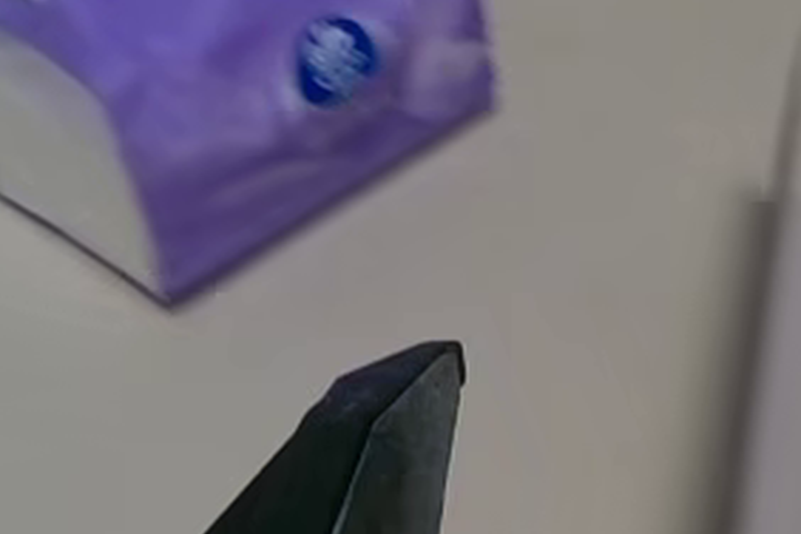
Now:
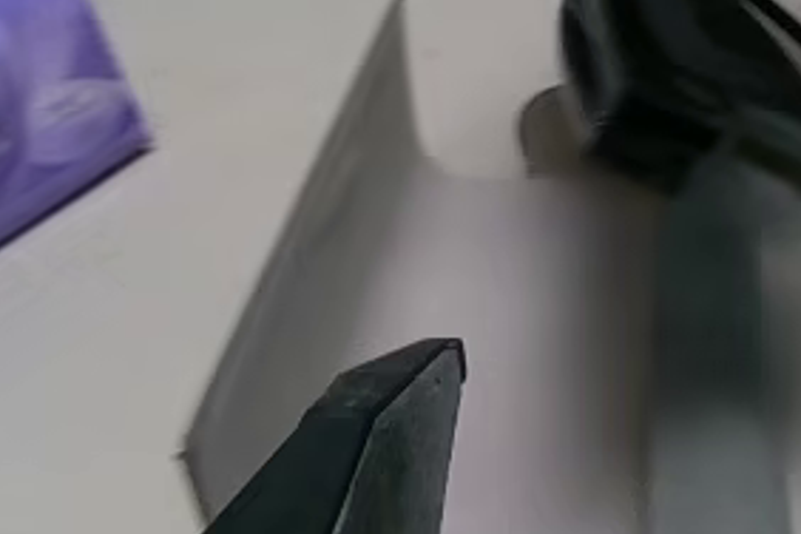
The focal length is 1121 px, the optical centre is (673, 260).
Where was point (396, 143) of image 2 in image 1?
[778, 172]
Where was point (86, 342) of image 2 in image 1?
[466, 308]
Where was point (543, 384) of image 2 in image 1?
out of view
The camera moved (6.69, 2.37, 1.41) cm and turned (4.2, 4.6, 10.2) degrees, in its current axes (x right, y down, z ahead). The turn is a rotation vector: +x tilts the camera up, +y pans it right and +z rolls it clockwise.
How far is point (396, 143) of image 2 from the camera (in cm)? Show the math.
Same point in image 1: (778, 172)
Lens distortion: small
Corrected for the turn = (778, 172) rotated by (-4.2, -4.6, -10.2) degrees = (678, 245)
Disparity in x = 678 - 396 = 282 px
Pixels from centre = 678 - 673 = 5 px
Depth = (focal length * move right - pixels from centre * move ahead) / disparity = (1121 * 6.69 - 5 * 1.41) / 282 = (7499.49 - 7.05) / 282 = 7492.44 / 282 = 26.6 cm
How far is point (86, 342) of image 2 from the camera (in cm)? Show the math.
Same point in image 1: (466, 308)
Lens distortion: small
Corrected for the turn = (466, 308) rotated by (-4.2, -4.6, -10.2) degrees = (390, 437)
Disparity in x = 390 - 86 = 304 px
Pixels from centre = 390 - 673 = -283 px
Depth = (focal length * move right - pixels from centre * move ahead) / disparity = (1121 * 6.69 - (-283) * 1.41) / 304 = (7499.49 - (-399.03)) / 304 = 7898.52 / 304 = 26.0 cm
